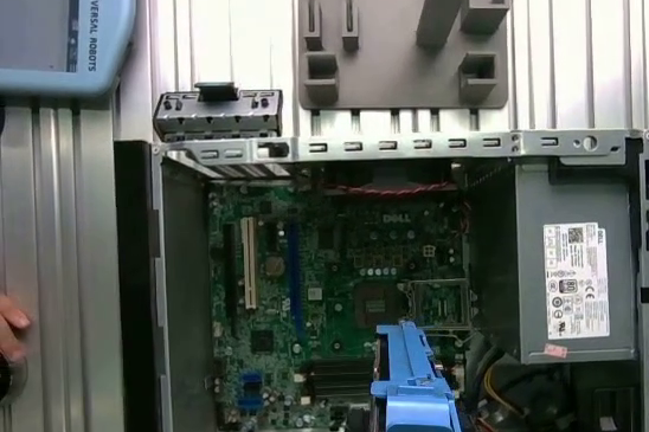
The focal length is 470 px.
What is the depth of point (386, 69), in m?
0.460
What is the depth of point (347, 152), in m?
0.294
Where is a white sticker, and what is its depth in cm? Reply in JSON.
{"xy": [577, 281], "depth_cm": 31.4}
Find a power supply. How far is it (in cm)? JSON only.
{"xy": [533, 257], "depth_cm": 31.3}
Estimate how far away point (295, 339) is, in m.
0.448
